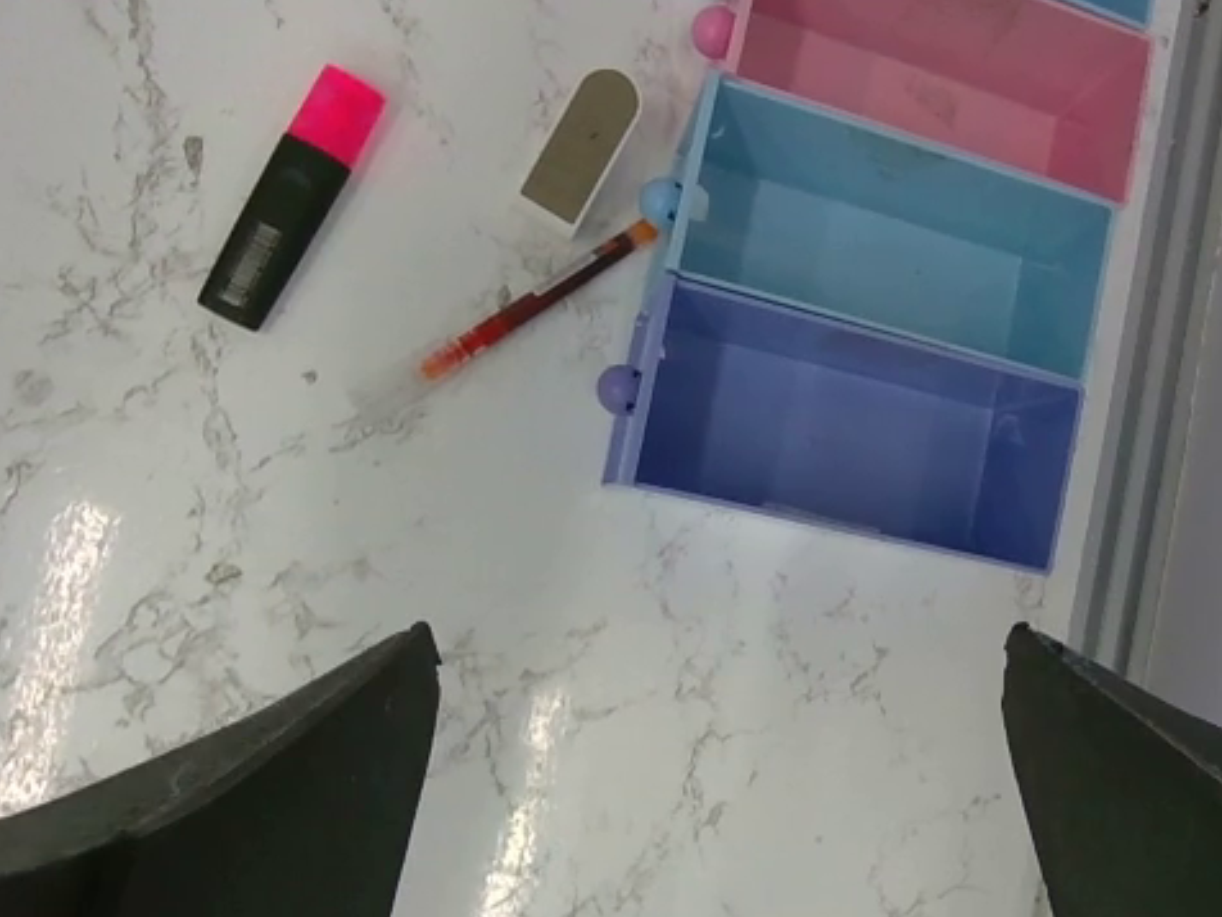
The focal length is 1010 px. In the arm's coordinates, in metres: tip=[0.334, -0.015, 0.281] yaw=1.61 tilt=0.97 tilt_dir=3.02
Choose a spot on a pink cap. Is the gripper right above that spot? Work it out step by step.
Pink cap: at (340, 114)
Spot straight below the gripper: (573, 618)
Gap right in the image ~ -0.092 m
Gap up in the image ~ 0.192 m
Image right, in the arm's axes = (cos(yaw), sin(yaw)) = (cos(1.61), sin(1.61)) = (-0.039, 0.999)
Image up, in the arm's axes = (-sin(yaw), cos(yaw)) = (-0.999, -0.039)
Move = gap right * image right + gap up * image up = -0.092 * (-0.039, 0.999) + 0.192 * (-0.999, -0.039) = (-0.188, -0.099) m
Goal = tip + move = (0.334, -0.015) + (-0.188, -0.099) = (0.146, -0.114) m
Length of the move = sqrt((-0.188)**2 + (-0.099)**2) = 0.212 m
Lined up (within 0.02 m)? 0.212 >= 0.02, so no
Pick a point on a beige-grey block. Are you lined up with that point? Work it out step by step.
Beige-grey block: at (586, 147)
Spot straight below the gripper: (573, 618)
Gap right in the image ~ 0.000 m
Gap up in the image ~ 0.179 m
Image right, in the arm's axes = (cos(yaw), sin(yaw)) = (cos(1.61), sin(1.61)) = (-0.039, 0.999)
Image up, in the arm's axes = (-sin(yaw), cos(yaw)) = (-0.999, -0.039)
Move = gap right * image right + gap up * image up = 0.000 * (-0.039, 0.999) + 0.179 * (-0.999, -0.039) = (-0.179, -0.007) m
Goal = tip + move = (0.334, -0.015) + (-0.179, -0.007) = (0.155, -0.022) m
Length of the move = sqrt((-0.179)**2 + (-0.007)**2) = 0.179 m
Lined up (within 0.02 m)? 0.179 >= 0.02, so no
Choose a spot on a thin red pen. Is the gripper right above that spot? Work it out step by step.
Thin red pen: at (524, 317)
Spot straight below the gripper: (573, 618)
Gap right in the image ~ -0.021 m
Gap up in the image ~ 0.121 m
Image right, in the arm's axes = (cos(yaw), sin(yaw)) = (cos(1.61), sin(1.61)) = (-0.039, 0.999)
Image up, in the arm's axes = (-sin(yaw), cos(yaw)) = (-0.999, -0.039)
Move = gap right * image right + gap up * image up = -0.021 * (-0.039, 0.999) + 0.121 * (-0.999, -0.039) = (-0.120, -0.026) m
Goal = tip + move = (0.334, -0.015) + (-0.120, -0.026) = (0.214, -0.041) m
Length of the move = sqrt((-0.120)**2 + (-0.026)**2) = 0.123 m
Lined up (within 0.02 m)? 0.123 >= 0.02, so no
